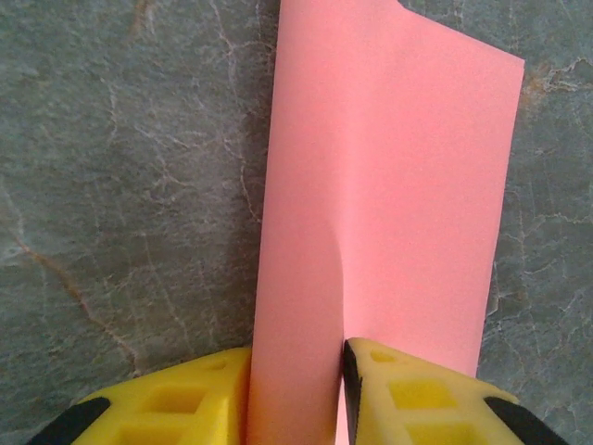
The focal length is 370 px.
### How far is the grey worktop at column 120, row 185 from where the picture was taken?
8 centimetres

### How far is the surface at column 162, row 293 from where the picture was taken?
8 centimetres

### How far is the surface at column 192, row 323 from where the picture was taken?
9 centimetres

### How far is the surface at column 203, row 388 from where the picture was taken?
7 centimetres

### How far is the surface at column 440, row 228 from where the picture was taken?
11 centimetres

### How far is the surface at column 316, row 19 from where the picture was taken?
9 centimetres

